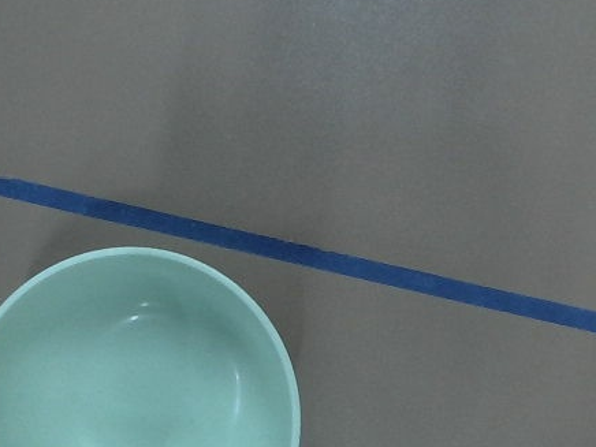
<question>Say the depth of the point at <115, 71>.
1. 12 inches 2. 8 inches 3. 18 inches</question>
<answer>1. 12 inches</answer>
<question>Need depth of the point at <316, 335> from the camera.
1. 21 inches 2. 12 inches 3. 38 inches 4. 69 inches</question>
<answer>2. 12 inches</answer>
<question>Kindly provide the distance between the point at <67, 145> and the point at <316, 335>.
1. 6 inches 2. 3 inches 3. 1 inch</question>
<answer>1. 6 inches</answer>
<question>Find the distance between the point at <17, 58> and the point at <520, 304>.
1. 11 inches 2. 19 inches 3. 6 inches 4. 34 inches</question>
<answer>1. 11 inches</answer>
<question>So how far is the point at <59, 40> from the point at <60, 442>?
1. 2 inches 2. 16 inches 3. 7 inches 4. 3 inches</question>
<answer>3. 7 inches</answer>
<question>I want to know how far the point at <520, 304> is from the camera.
1. 12 inches 2. 1 inch 3. 3 inches 4. 6 inches</question>
<answer>1. 12 inches</answer>
